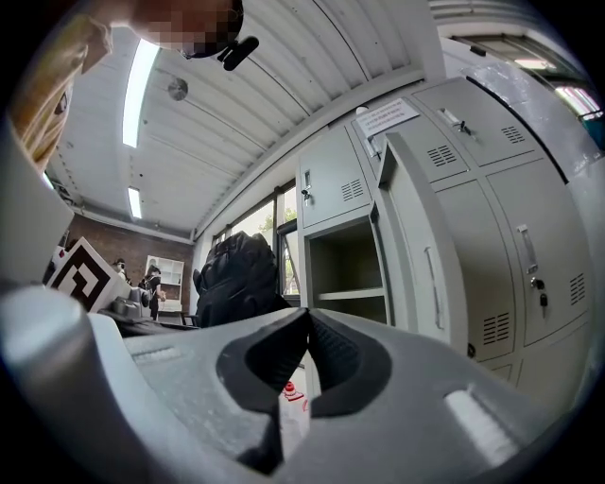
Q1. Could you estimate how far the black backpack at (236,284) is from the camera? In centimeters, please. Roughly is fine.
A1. 13 cm

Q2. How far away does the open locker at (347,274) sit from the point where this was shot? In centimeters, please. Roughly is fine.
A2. 80 cm

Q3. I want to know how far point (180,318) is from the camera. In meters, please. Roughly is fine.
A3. 1.96 m

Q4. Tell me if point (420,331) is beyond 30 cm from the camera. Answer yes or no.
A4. No

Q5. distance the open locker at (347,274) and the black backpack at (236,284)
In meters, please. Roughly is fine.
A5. 0.76 m

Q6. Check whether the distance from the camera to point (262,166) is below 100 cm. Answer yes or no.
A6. No

